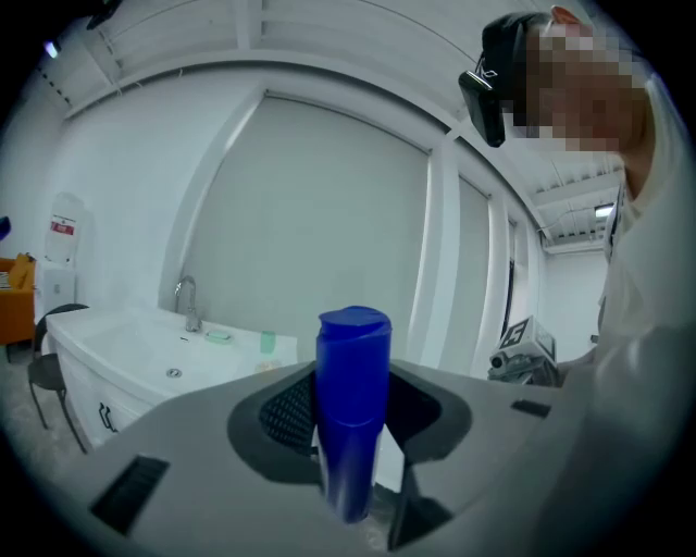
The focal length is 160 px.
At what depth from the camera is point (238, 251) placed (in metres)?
0.84

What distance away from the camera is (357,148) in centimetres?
106.5

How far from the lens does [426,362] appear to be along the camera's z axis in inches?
40.66

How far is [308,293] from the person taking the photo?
0.96 m

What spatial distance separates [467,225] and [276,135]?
183.0cm

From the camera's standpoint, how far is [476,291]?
4.691 ft

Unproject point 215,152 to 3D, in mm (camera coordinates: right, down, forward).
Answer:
(-829, -795, 711)

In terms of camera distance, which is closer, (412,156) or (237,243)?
(237,243)

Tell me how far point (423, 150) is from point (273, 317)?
188.4 centimetres

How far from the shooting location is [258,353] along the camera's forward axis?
634mm

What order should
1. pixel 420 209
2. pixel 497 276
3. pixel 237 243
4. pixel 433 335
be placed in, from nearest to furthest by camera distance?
pixel 237 243 → pixel 433 335 → pixel 420 209 → pixel 497 276

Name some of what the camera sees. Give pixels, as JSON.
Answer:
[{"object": "bottle", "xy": [353, 403]}]

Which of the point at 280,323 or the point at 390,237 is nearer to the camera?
the point at 280,323

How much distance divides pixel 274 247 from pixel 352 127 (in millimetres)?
1158

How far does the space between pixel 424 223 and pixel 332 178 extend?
797 millimetres

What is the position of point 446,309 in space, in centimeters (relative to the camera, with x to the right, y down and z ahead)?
(71.5, 22.1, 108.1)

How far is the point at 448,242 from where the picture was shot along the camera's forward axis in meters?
1.09

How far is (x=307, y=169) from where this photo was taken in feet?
3.14
